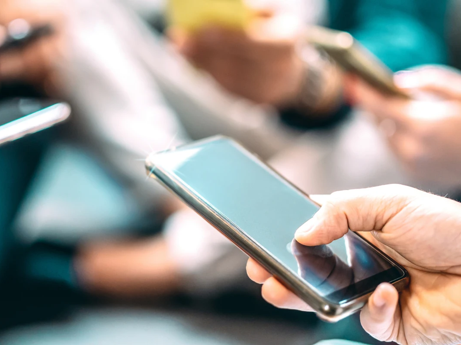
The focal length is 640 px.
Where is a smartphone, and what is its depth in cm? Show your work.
Location: (273, 225)
Edges: (165, 151), (402, 287)
Size in the image = √((402 - 165)² + (287 - 151)²) = 273 px
Real size ≈ 14.0 cm
Distance = focal length × real size / size in the image = 640 × 14.0 / 273 = 32.8 cm
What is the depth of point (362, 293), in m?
0.300
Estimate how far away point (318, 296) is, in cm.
29.2
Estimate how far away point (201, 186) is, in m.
0.335
